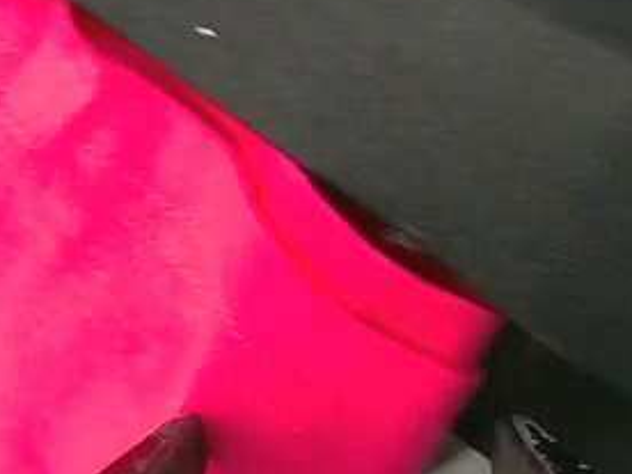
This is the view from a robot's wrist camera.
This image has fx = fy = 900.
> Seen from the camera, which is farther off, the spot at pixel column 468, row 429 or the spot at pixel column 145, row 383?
The spot at pixel column 145, row 383.
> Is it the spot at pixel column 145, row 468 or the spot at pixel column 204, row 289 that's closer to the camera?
The spot at pixel column 145, row 468.
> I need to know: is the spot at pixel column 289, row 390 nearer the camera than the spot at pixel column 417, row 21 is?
No.
